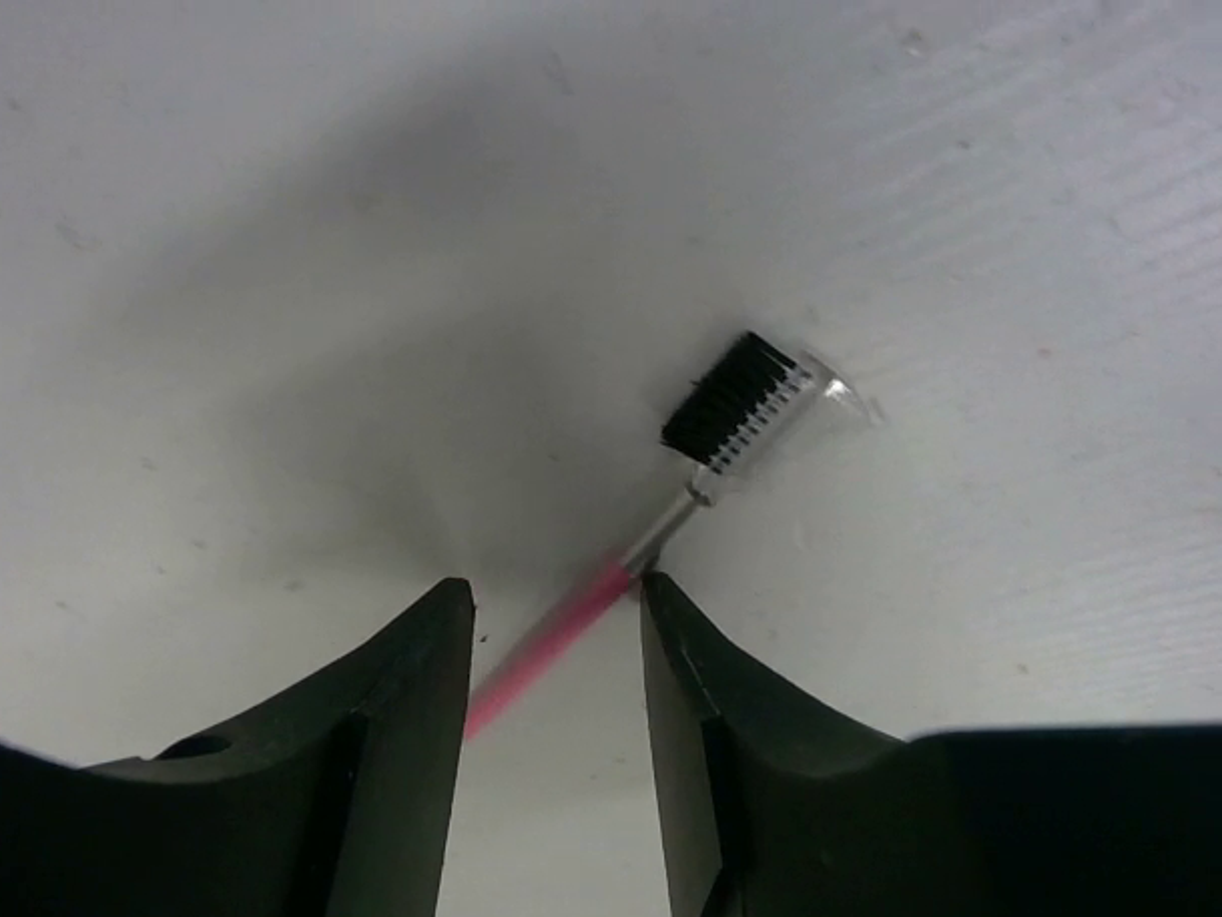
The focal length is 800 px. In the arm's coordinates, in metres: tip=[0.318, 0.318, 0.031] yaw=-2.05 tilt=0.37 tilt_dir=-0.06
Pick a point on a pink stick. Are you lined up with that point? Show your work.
Pink stick: at (582, 610)
Spot straight below the gripper: (558, 581)
Gap right in the image ≈ 0.005 m
Gap up in the image ≈ -0.006 m
Image right, in the arm's axes = (cos(yaw), sin(yaw)) = (cos(-2.05), sin(-2.05)) = (-0.461, -0.887)
Image up, in the arm's axes = (-sin(yaw), cos(yaw)) = (0.887, -0.461)
Move = gap right · image right + gap up · image up = 0.005 · (-0.461, -0.887) + (-0.006) · (0.887, -0.461) = (-0.008, -0.002) m
Target = tip + move = (0.318, 0.318) + (-0.008, -0.002) = (0.310, 0.316) m
Distance to move = √((-0.008)² + (-0.002)²) = 0.008 m
Lined up (within 0.02 m)? 0.008 < 0.02, so yes
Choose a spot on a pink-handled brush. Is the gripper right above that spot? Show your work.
Pink-handled brush: at (755, 392)
Spot straight below the gripper: (558, 581)
Gap right in the image ≈ 0.034 m
Gap up in the image ≈ 0.041 m
Image right, in the arm's axes = (cos(yaw), sin(yaw)) = (cos(-2.05), sin(-2.05)) = (-0.461, -0.887)
Image up, in the arm's axes = (-sin(yaw), cos(yaw)) = (0.887, -0.461)
Move = gap right · image right + gap up · image up = 0.034 · (-0.461, -0.887) + 0.041 · (0.887, -0.461) = (0.021, -0.049) m
Target = tip + move = (0.318, 0.318) + (0.021, -0.049) = (0.339, 0.269) m
Distance to move = √(0.021² + (-0.049)²) = 0.053 m
Lined up (within 0.02 m)? 0.053 ≥ 0.02, so no
